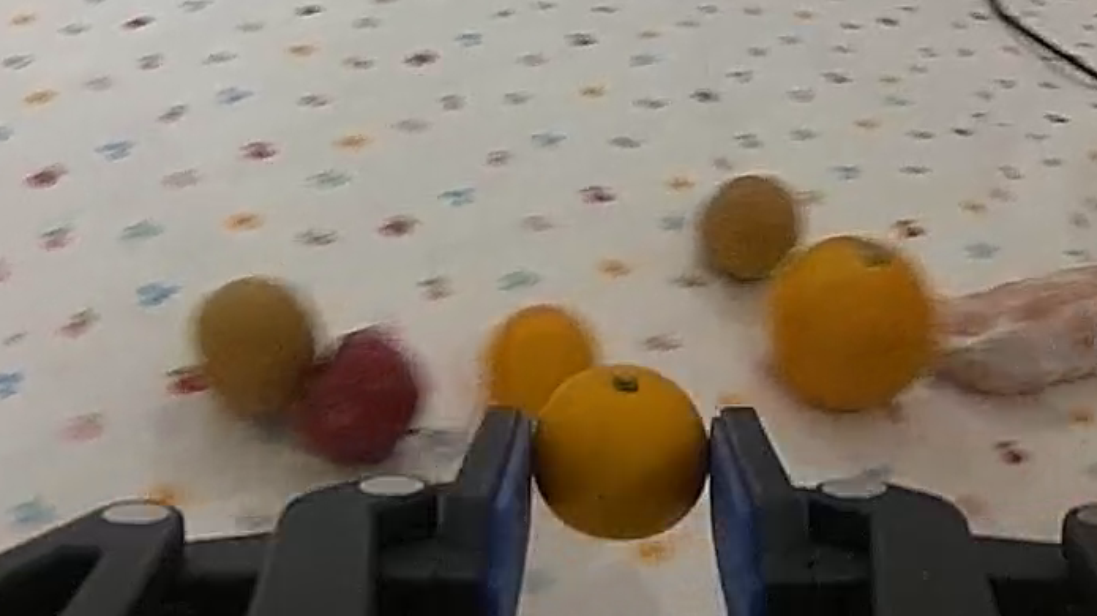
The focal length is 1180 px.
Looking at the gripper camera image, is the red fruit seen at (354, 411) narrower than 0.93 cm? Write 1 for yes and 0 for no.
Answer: 0
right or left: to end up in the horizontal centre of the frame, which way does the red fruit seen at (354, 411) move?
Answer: right
